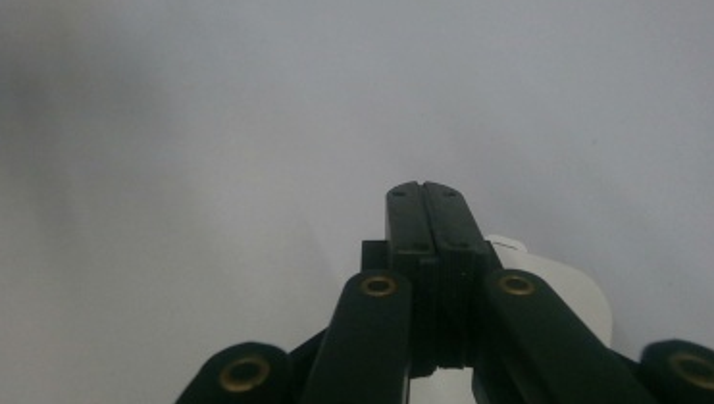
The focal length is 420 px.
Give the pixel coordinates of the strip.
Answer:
[568,293]

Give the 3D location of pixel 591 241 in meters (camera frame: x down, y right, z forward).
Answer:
(0.016, 0.097, 0.168)

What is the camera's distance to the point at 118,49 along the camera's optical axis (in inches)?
9.33

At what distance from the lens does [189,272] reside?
18.0cm

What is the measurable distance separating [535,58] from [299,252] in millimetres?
152

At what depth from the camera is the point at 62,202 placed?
0.655ft

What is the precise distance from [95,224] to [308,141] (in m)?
0.103

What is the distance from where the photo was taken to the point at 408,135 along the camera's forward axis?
19.7 cm

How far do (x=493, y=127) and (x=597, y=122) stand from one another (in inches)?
1.91

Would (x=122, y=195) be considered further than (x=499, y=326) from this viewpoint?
Yes

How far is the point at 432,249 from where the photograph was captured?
72 millimetres

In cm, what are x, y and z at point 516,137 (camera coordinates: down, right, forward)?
(-3.0, 7.4, 19.0)

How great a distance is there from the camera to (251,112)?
211 millimetres

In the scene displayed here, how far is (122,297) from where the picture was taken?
0.586 ft

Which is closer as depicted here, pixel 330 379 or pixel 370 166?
pixel 330 379

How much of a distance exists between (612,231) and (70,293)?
229 mm

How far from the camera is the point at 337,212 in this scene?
0.184m

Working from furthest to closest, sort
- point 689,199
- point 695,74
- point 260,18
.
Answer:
1. point 260,18
2. point 695,74
3. point 689,199
